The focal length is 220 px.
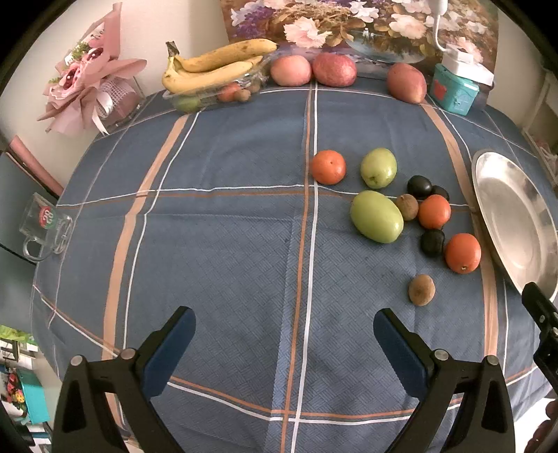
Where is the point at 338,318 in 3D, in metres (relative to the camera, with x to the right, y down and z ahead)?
(0.046, 0.061, 0.165)

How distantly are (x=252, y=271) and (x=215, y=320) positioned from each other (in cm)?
5.6

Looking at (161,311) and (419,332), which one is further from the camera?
(161,311)

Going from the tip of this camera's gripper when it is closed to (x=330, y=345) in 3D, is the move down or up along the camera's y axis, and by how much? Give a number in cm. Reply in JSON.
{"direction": "down", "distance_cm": 4.7}

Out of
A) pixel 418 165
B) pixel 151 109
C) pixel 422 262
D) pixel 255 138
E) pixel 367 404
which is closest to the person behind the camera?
pixel 367 404

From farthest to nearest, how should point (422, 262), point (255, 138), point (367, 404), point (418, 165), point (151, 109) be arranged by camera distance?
point (151, 109)
point (255, 138)
point (418, 165)
point (422, 262)
point (367, 404)

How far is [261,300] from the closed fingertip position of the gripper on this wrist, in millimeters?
53

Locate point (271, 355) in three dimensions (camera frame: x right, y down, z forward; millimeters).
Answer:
(-9, 91, 159)

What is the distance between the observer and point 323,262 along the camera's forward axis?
0.606ft

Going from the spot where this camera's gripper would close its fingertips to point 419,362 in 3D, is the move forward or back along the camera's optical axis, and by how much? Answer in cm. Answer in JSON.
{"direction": "back", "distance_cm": 7.1}

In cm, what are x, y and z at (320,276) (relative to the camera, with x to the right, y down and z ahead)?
(3.3, 2.7, 18.0)

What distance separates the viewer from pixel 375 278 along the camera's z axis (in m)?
0.173

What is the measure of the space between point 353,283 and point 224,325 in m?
0.118

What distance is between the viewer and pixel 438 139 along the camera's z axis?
0.222 metres

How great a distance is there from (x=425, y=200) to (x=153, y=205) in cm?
31.3

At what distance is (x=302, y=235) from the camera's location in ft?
0.644

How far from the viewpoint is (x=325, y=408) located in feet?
0.443

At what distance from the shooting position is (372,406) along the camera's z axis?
5.08 inches

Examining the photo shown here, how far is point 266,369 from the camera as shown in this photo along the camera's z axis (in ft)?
0.507

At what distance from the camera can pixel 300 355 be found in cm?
15.7

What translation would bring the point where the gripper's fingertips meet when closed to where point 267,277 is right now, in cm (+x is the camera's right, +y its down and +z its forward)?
(-1.3, -0.6, 5.5)

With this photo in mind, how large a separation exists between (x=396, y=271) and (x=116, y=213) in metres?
0.363

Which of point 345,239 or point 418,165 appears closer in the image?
point 345,239

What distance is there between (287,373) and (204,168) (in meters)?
0.244

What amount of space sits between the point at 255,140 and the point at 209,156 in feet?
0.214

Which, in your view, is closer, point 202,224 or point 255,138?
point 202,224

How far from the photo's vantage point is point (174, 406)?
0.470 ft
